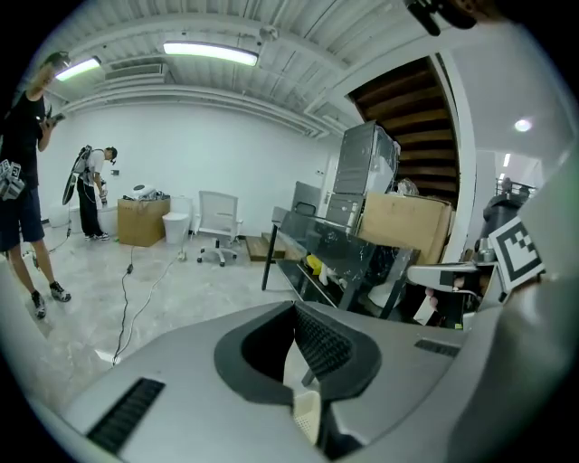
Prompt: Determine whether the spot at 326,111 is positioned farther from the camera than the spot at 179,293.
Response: Yes

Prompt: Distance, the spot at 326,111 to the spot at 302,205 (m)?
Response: 1.94 meters

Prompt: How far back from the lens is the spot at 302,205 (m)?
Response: 2.91 meters

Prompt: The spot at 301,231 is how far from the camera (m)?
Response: 0.74 meters

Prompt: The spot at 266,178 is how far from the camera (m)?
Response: 2.68 meters

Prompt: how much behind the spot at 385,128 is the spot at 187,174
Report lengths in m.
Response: 0.93 meters

